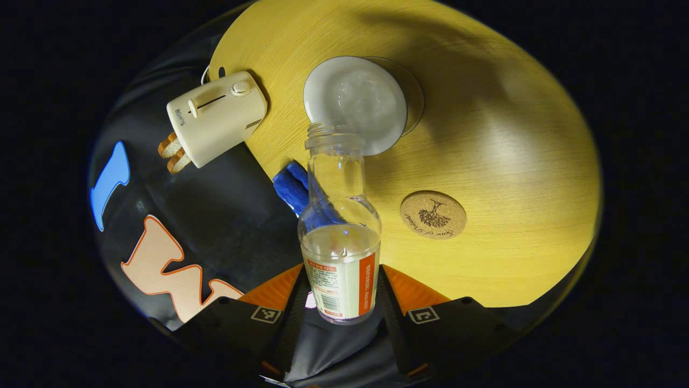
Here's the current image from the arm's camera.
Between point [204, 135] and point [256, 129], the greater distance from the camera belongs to point [256, 129].
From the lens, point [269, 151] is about 360 mm away.
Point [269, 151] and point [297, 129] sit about 147 mm from each other.
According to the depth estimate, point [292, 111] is 228 mm from the camera.
